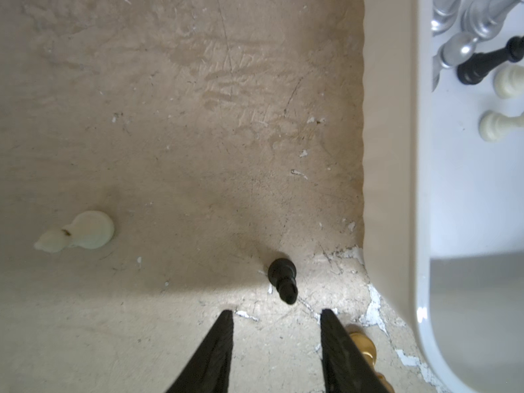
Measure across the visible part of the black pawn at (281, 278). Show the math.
Real size ≈ 2.6 cm
Opposite edges: (280, 257), (284, 301)
Size in the image = sqrt((284 - 280)^2 + (301 - 257)^2) = 44 px
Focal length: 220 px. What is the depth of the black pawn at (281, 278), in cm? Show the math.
Distance from the camera = focal length * real size / size in the image = 220 * 2.6 / 44 = 13.0 cm
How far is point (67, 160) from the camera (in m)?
0.124
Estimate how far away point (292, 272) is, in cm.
13.3
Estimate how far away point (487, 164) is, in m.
0.154
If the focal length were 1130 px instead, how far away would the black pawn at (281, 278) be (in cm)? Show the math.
Distance from the camera = focal length * real size / size in the image = 1130 * 2.6 / 44 = 66.8 cm
